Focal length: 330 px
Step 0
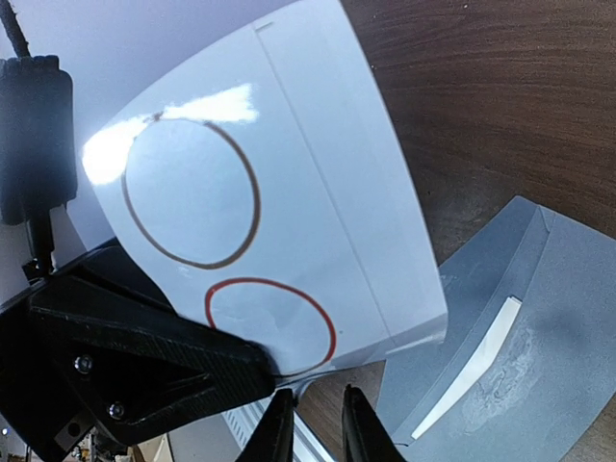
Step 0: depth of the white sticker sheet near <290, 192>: 6 cm
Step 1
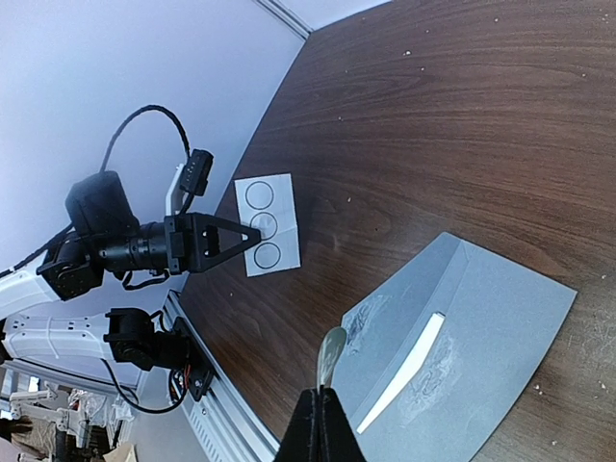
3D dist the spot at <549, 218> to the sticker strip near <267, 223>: 29 cm
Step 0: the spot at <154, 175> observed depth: 6 cm
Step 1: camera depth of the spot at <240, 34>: 67 cm
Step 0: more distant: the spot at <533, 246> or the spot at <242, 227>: the spot at <533, 246>
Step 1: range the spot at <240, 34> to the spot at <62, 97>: 43 cm
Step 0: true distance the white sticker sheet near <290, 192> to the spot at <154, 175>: 3 cm
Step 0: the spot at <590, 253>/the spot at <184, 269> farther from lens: the spot at <590, 253>
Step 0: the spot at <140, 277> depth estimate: 9 cm
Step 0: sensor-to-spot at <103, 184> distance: 6 cm
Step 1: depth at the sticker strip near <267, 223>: 37 cm
